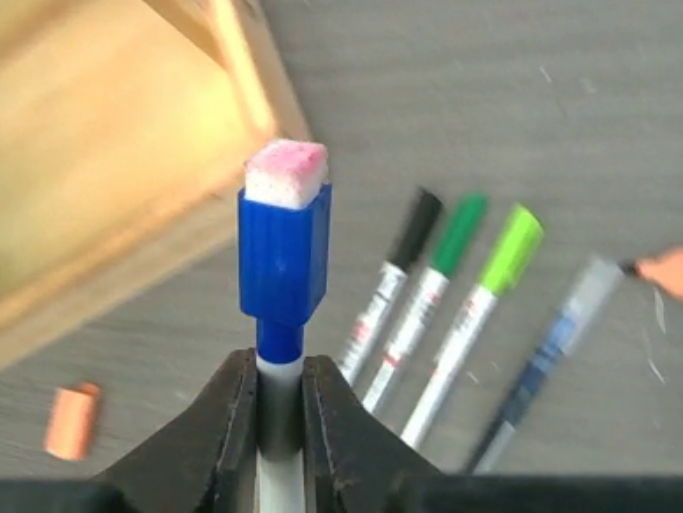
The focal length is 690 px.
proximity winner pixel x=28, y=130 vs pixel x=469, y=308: Pixel x=469, y=308.
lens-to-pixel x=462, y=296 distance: 34 centimetres.
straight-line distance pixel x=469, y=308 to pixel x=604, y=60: 13 centimetres.
